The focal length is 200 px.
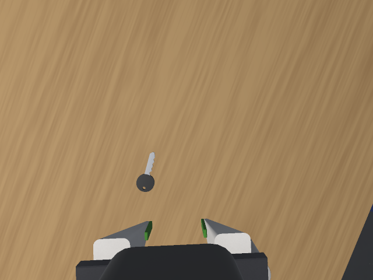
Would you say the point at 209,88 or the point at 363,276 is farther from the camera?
the point at 363,276

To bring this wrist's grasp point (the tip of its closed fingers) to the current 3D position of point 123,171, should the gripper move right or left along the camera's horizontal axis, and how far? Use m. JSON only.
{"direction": "left", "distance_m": 0.076}

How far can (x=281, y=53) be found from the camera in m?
0.257

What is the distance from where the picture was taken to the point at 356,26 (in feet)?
0.843

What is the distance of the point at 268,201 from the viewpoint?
0.868 feet

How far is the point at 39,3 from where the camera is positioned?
0.819 feet

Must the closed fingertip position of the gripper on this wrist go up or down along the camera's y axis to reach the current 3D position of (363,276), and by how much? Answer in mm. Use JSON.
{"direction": "down", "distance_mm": 613}

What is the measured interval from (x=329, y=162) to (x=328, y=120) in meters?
0.058

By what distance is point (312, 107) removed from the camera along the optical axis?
260 millimetres

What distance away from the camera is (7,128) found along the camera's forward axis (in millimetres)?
255

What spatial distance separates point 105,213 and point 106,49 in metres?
0.215

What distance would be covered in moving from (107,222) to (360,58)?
399mm

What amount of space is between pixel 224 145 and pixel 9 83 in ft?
0.951

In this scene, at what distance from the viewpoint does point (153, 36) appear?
0.831ft

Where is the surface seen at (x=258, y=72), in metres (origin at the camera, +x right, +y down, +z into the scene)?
(0.094, -0.088, 0.257)

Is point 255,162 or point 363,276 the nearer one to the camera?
point 255,162

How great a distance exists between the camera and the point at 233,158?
262 millimetres

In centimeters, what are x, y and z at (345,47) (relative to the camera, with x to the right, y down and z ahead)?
(20.9, -12.1, 25.8)

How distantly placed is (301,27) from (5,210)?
457mm

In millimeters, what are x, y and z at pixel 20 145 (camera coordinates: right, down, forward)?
(-217, 7, 257)

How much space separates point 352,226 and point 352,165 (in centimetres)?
8.3

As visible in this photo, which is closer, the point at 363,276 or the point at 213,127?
the point at 213,127

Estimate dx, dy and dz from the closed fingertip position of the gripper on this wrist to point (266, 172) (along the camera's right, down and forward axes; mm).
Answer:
(116, -26, 99)

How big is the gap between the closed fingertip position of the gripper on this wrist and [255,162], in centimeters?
14.6

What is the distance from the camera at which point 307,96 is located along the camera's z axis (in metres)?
0.260
